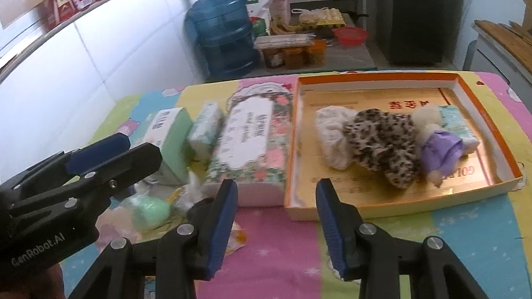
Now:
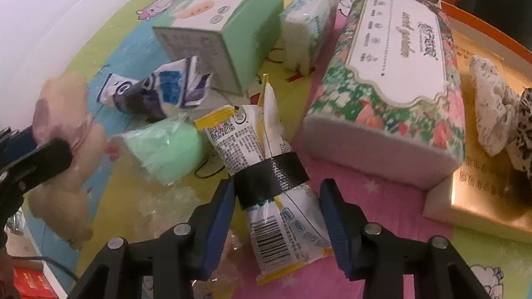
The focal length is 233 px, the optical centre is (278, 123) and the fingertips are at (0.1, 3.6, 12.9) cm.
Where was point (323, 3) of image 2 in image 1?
[209, 121]
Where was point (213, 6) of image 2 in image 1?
[153, 141]
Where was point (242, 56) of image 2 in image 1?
[175, 165]
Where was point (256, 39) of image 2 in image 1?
[181, 153]
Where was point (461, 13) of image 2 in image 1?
[319, 77]
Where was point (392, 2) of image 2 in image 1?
[245, 107]
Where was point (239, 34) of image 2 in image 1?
[170, 155]
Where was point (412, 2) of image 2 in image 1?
[258, 101]
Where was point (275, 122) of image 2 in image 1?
[198, 187]
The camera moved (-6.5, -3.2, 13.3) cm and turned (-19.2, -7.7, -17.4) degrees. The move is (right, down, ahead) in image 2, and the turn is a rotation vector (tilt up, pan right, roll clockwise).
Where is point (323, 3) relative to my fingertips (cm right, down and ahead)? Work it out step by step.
Same point in image 1: (209, 121)
Lens distortion: too large to triangulate
Depth by eye: about 15.3 cm
Right of the camera: about 3.3 cm
Down from the camera: about -8.8 cm
From the fingertips = (right, down, depth) - fingertips = (3.3, -8.8, 15.3) - (0.1, 3.6, 12.9) = (3.2, -12.4, 2.4) cm
Would closing now pinch that exact spot? no
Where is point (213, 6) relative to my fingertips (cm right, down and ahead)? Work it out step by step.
Same point in image 1: (153, 141)
Lens distortion: too large to triangulate
Depth by eye: about 13.6 cm
Right of the camera: about -4.3 cm
Down from the camera: about -7.7 cm
From the fingertips = (right, down, depth) - fingertips = (-4.3, -7.7, 13.6) - (0.1, 3.6, 12.9) = (-4.4, -11.3, 0.7) cm
Would closing now pinch that exact spot? no
